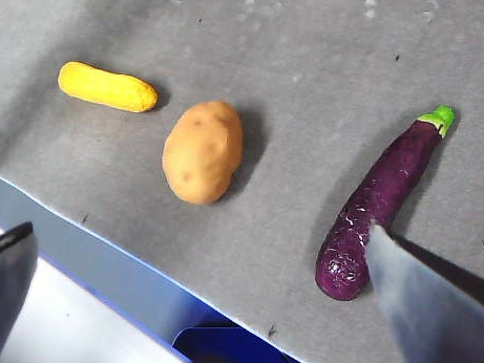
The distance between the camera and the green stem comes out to 349 millimeters.
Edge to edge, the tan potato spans 64 millimeters.
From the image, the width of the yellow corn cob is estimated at 35 millimeters.
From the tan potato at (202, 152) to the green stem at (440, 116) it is 181 millimeters.
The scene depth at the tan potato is 384 millimeters.
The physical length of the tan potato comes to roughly 91 millimeters.
